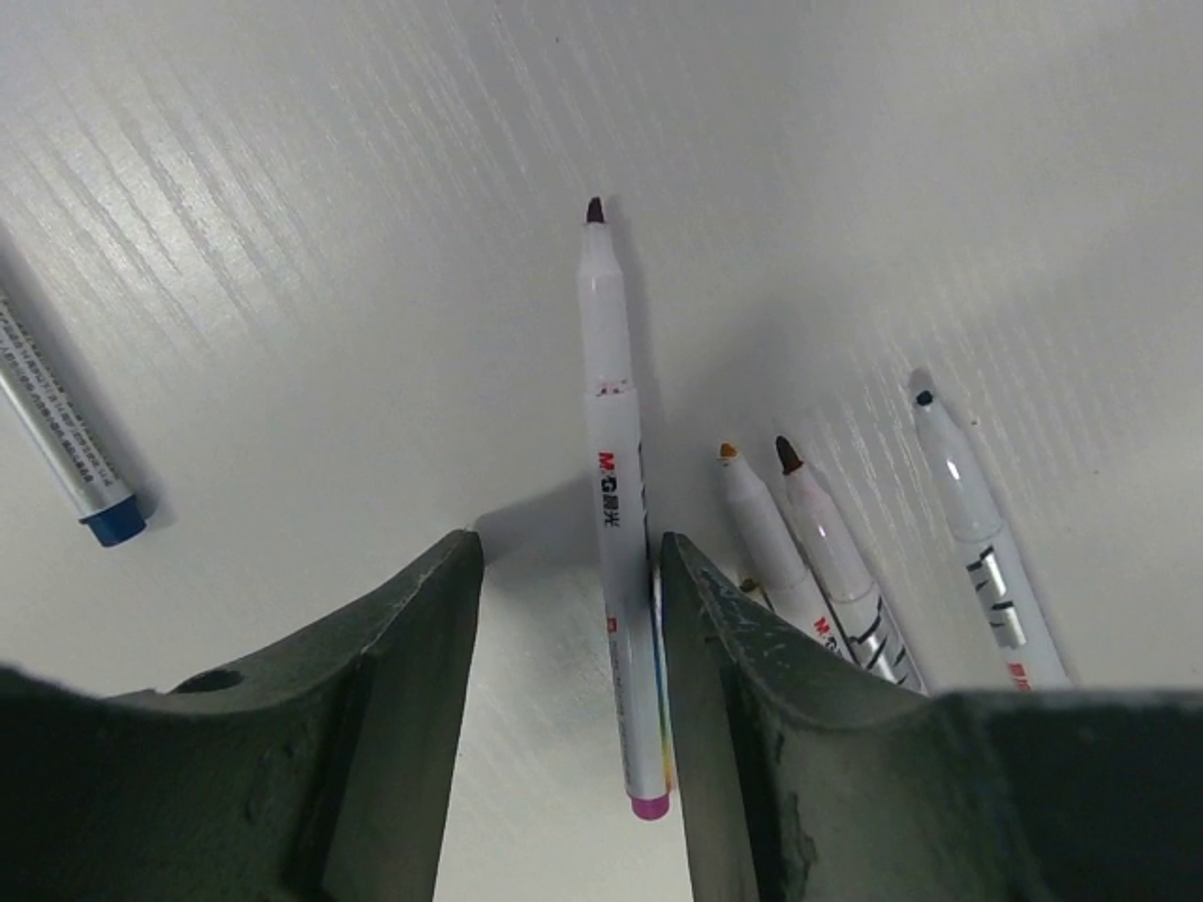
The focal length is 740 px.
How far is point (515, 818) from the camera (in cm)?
17.5
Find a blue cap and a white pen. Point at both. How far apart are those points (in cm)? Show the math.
Blue cap: at (119, 521), depth ≈ 14.7 cm
White pen: at (987, 553), depth ≈ 14.0 cm
Offset in the image plane ≈ 17.1 cm
Depth offset = 14.7 − 14.0 = 0.7 cm
Distance = √(offset in the image plane² + depth offset²) = √(17.1² + 0.7²) = 17.1 cm
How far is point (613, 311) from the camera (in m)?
0.131
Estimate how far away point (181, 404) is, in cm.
14.2
